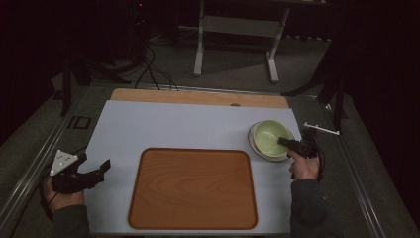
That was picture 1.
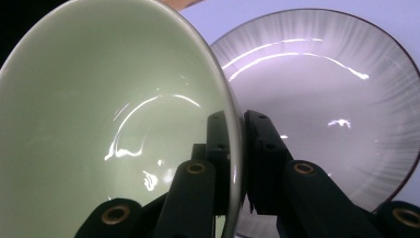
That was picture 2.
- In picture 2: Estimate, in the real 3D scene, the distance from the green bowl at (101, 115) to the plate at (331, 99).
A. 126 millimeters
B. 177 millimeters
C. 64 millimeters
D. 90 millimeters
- B
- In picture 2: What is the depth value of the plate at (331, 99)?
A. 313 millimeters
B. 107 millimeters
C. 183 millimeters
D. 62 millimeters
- C
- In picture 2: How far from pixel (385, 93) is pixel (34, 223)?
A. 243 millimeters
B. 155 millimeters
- A
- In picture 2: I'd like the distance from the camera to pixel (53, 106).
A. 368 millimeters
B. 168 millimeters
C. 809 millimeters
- B
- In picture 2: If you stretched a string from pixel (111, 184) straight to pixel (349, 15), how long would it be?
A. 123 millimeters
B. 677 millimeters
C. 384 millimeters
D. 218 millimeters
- D
